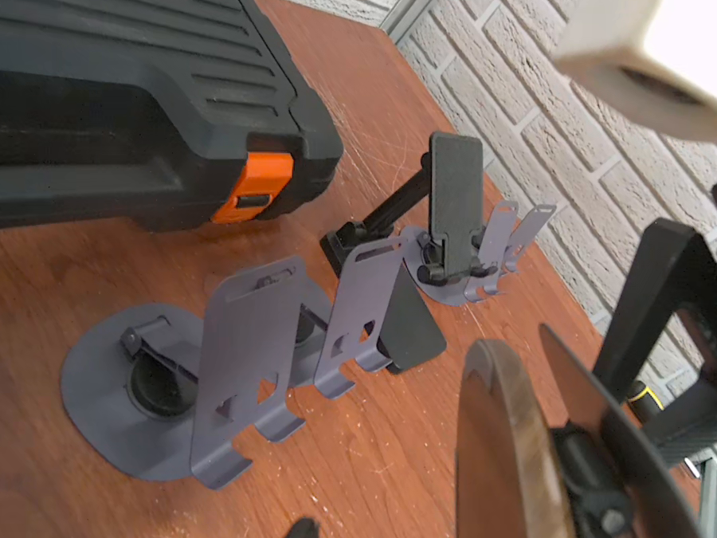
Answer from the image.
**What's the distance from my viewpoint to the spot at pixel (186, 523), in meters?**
0.261m.

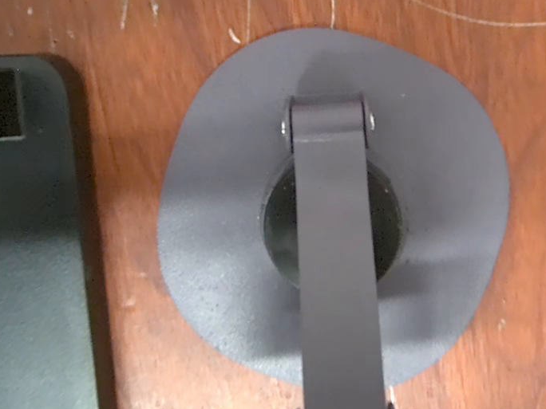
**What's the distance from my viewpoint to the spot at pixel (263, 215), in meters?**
0.131m.

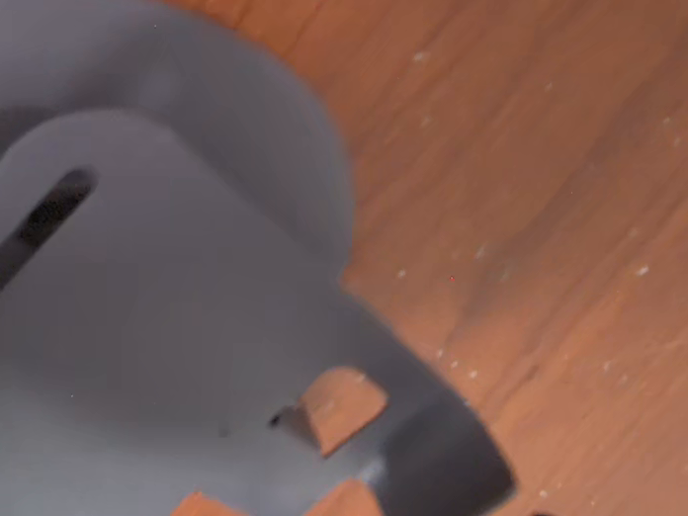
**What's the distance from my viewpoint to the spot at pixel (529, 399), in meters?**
0.160m.

